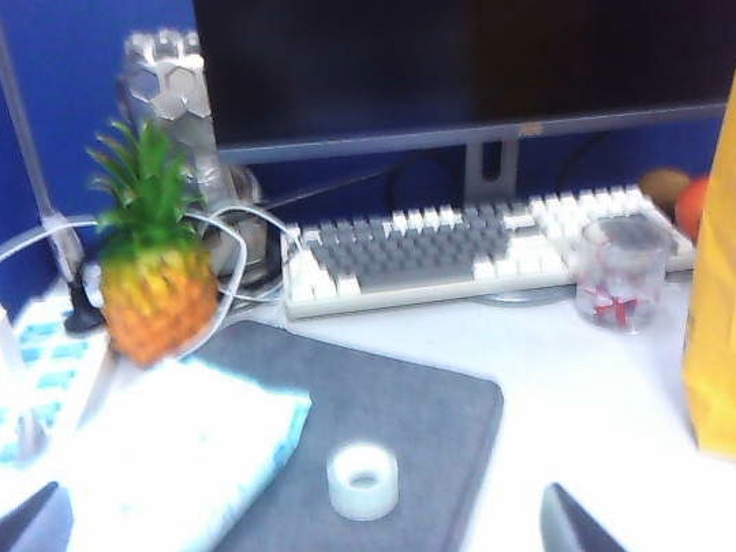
Input: What does the tape roll at (365, 481) measure across? (Unit: metres) Leave out the unit.
Output: 0.044
